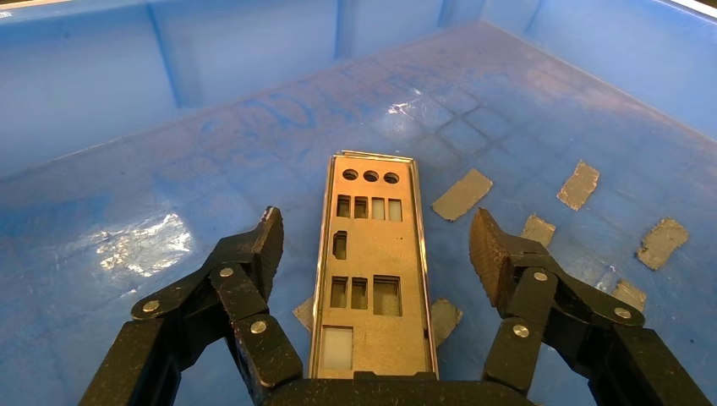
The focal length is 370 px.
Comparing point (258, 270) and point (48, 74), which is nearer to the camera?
point (258, 270)

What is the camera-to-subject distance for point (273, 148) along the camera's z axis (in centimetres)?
22.2

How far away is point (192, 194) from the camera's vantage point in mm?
193

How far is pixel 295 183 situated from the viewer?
0.675 ft

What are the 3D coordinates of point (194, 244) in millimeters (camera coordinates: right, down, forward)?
(-78, 17, 173)

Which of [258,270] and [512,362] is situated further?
[258,270]

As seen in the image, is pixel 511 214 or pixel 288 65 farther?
pixel 288 65

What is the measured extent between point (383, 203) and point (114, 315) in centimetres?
13.0

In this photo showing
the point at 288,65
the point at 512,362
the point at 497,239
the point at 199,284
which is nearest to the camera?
the point at 512,362

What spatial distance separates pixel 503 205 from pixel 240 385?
0.163 meters

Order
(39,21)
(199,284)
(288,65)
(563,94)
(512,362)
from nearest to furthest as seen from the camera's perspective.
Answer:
1. (512,362)
2. (199,284)
3. (39,21)
4. (288,65)
5. (563,94)

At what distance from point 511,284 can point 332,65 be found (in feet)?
0.743

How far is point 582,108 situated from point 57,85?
1.137 ft

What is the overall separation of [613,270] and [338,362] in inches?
5.93

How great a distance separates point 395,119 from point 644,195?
6.57 inches

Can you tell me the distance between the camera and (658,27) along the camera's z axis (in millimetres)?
283

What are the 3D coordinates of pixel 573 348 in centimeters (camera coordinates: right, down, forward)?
(6.3, 4.1, 10.7)

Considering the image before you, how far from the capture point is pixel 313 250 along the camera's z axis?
17.8cm

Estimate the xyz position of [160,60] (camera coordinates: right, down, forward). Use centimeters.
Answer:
(-11.0, -8.1, 20.2)

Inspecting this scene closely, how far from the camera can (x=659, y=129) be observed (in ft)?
0.932

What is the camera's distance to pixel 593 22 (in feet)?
1.026

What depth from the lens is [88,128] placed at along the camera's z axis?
198 millimetres

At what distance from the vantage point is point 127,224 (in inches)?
6.92
